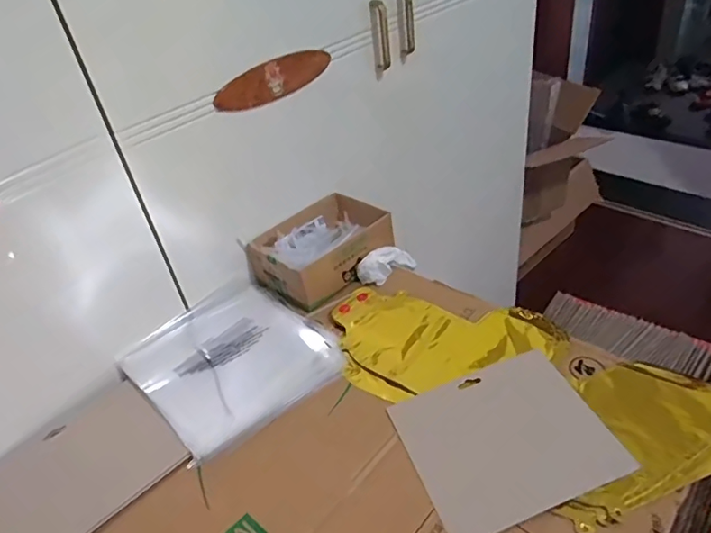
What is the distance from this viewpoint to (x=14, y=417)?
602 mm

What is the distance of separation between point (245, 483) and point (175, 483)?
0.075 metres

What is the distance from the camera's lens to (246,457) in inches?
21.94

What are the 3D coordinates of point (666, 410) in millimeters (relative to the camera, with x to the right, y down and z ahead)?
(325, 150, 553)

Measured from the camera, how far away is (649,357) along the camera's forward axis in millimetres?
970

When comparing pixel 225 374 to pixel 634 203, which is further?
pixel 634 203

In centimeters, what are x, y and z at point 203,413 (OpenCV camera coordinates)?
(-17.5, 16.9, 60.7)

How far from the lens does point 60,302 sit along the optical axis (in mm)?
633

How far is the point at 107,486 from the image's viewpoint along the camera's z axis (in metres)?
0.552

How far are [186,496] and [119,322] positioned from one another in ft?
0.835

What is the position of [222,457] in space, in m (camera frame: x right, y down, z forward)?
(-0.142, 0.203, 0.560)

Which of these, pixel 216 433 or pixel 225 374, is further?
pixel 225 374

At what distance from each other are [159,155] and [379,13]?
386 millimetres

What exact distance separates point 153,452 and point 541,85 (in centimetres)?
151.2

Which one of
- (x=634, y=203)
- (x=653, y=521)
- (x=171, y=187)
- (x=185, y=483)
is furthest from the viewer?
(x=634, y=203)

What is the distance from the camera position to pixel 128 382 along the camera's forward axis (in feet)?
2.202

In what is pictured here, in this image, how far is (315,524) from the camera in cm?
50.1

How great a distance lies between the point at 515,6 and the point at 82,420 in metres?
1.111

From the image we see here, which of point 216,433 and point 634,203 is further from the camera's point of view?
point 634,203

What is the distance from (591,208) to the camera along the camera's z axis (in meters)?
2.221

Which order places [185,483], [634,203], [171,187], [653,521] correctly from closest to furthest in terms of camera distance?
1. [653,521]
2. [185,483]
3. [171,187]
4. [634,203]

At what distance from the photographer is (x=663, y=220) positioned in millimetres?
2200

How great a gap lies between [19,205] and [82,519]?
34.1 cm
